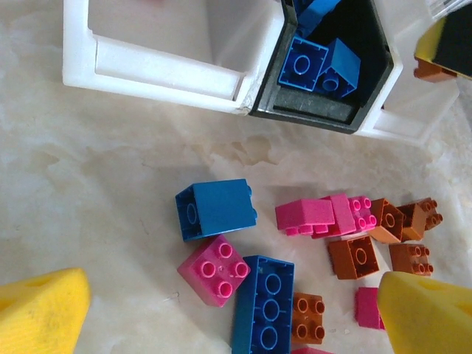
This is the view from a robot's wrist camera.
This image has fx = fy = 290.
Which one is farther, camera-wise: the pink brick at (215,269) or the magenta brick at (367,315)?
A. the magenta brick B. the pink brick
A
How far off is the blue cube at (212,208) from whoever took this picture?
A. 17.3 centimeters B. 8.5 centimeters
A
how wide would u say the blue cube at (212,208) is
A. 9.1 centimeters B. 5.3 centimeters C. 3.1 centimeters
C
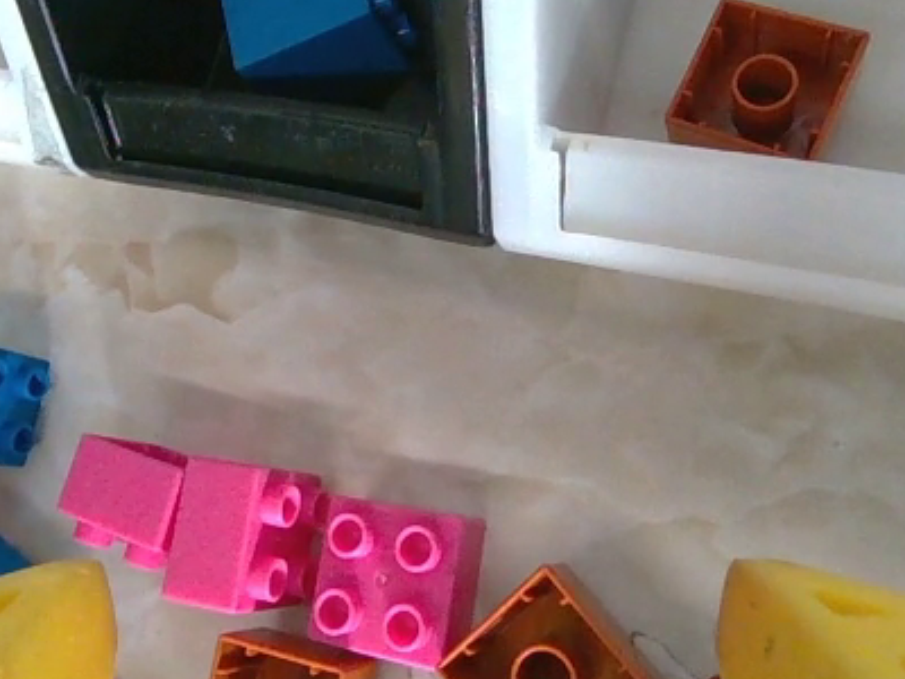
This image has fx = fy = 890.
How far off is the magenta-pink lego brick at (399,566) from whoever took this picture?
A. 34.9 centimeters B. 19.2 centimeters
B
how wide would u say the pink lego at (243,560) is
3.2 centimeters
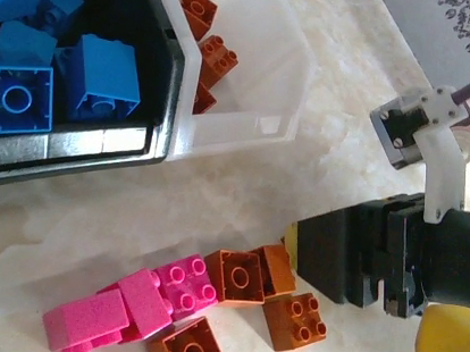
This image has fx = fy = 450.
How far off is the magenta-pink lego at (187,286) from whoever took this picture?
A. 11.9 centimeters B. 55.9 centimeters C. 25.8 centimeters D. 5.5 centimeters
C
how wide would u say the blue lego at (99,70) is
A. 4.0 centimeters B. 8.8 centimeters C. 19.3 centimeters
A
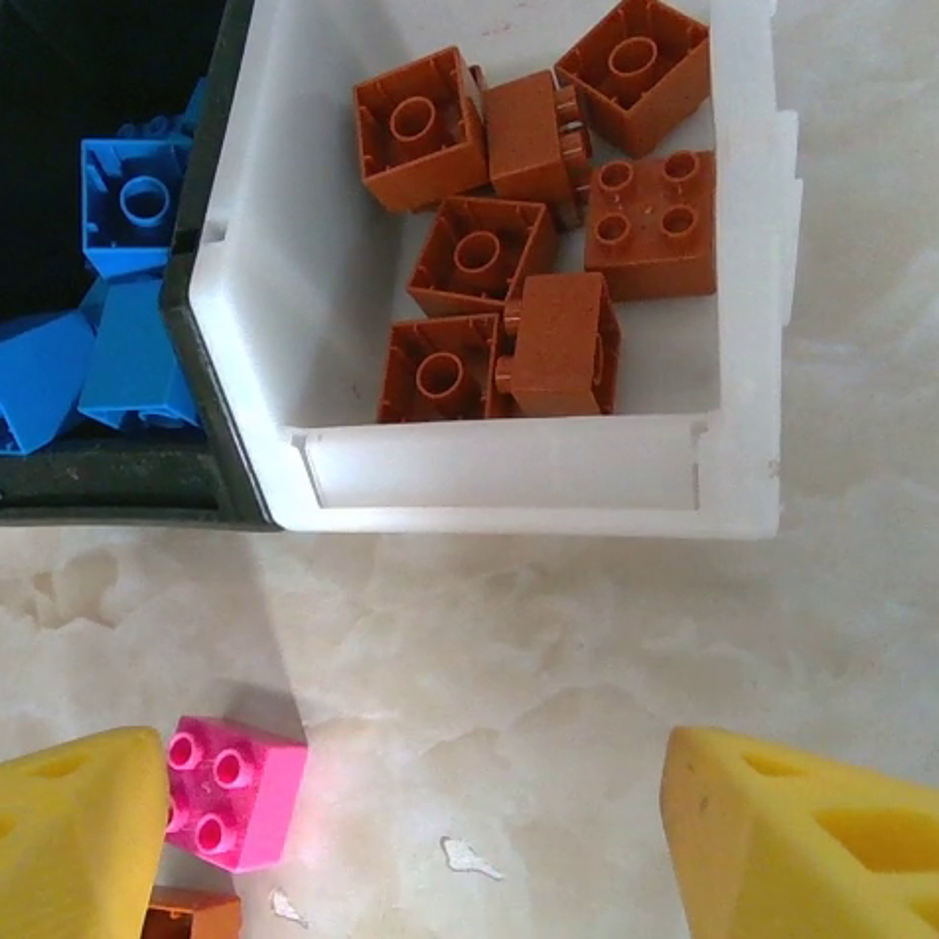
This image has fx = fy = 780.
How far off is the orange-brown brick at (421,131) from whoever took this picture?
A. 21.9 centimeters B. 12.1 centimeters
A
how wide would u say the orange-brown brick at (421,131) is
A. 3.4 centimeters B. 6.1 centimeters
A
